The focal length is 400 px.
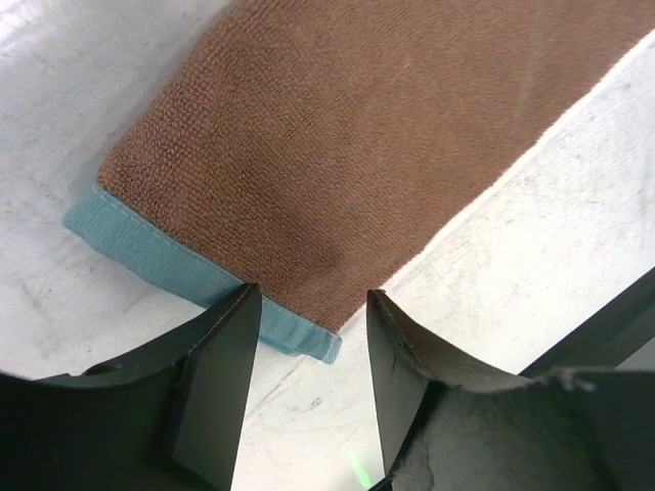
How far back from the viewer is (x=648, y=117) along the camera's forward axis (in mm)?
223

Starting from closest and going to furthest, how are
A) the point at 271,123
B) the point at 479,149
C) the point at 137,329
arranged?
the point at 271,123
the point at 137,329
the point at 479,149

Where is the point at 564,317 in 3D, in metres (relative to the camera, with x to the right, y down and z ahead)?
(0.184, 0.052, 0.306)

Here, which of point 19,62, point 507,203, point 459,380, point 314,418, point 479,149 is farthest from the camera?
point 314,418

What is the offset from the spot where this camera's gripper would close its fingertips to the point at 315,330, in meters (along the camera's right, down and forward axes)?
(0.001, 0.020, 0.038)

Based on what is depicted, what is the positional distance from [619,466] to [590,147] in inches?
9.19

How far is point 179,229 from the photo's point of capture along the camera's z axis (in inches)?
5.35

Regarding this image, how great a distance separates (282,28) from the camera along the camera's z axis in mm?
120

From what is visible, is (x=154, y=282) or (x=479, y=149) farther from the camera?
(x=479, y=149)

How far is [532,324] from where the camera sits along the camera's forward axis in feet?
0.951

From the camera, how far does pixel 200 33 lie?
11.3cm

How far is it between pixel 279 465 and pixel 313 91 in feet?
0.703

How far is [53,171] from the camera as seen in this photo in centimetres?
11.5

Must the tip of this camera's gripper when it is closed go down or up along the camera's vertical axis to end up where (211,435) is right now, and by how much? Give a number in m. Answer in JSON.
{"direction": "down", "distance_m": 0.025}

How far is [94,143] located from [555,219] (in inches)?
9.23

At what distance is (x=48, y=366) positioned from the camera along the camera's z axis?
14.5 cm

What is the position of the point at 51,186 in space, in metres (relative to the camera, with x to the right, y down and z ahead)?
(-0.080, -0.019, 0.117)

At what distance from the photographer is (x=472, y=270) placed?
0.738 ft

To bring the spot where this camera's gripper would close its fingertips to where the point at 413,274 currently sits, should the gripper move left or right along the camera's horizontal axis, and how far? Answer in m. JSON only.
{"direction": "right", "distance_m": 0.050}

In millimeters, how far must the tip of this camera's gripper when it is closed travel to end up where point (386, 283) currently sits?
62

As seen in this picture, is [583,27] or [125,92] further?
[583,27]

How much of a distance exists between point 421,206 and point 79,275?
0.138 m

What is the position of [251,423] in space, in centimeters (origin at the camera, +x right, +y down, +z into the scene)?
(-3.9, 9.1, 21.0)

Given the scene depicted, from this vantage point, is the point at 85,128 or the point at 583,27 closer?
the point at 85,128

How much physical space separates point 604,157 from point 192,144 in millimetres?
223

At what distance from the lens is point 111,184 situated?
0.393 ft

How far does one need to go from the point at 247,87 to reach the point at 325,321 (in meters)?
0.110
